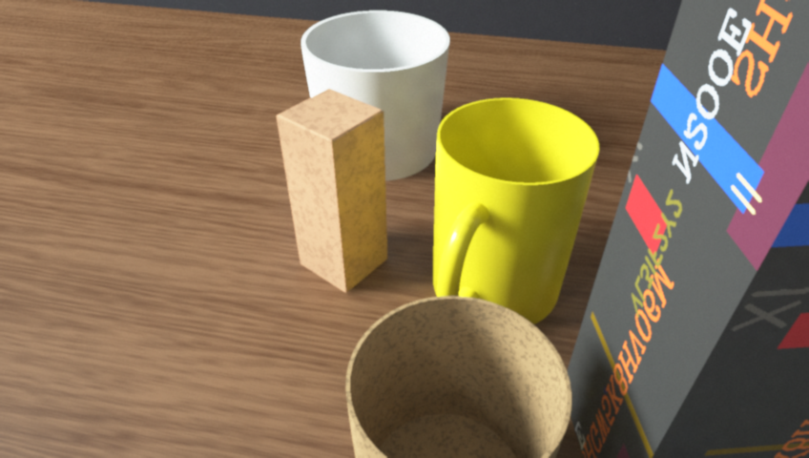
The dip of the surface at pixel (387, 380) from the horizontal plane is 88°.
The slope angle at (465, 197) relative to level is 90°.
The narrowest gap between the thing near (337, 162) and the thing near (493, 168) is 2.8 cm.
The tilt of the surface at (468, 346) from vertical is 2°.
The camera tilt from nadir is 49°.
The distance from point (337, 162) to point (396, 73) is 10.4 cm.
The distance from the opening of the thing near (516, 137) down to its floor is 8.7 cm.
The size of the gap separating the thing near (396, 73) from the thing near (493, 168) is 7.1 cm.
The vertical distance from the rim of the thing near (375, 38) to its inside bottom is 7.9 cm.
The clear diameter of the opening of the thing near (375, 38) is 9.1 cm.
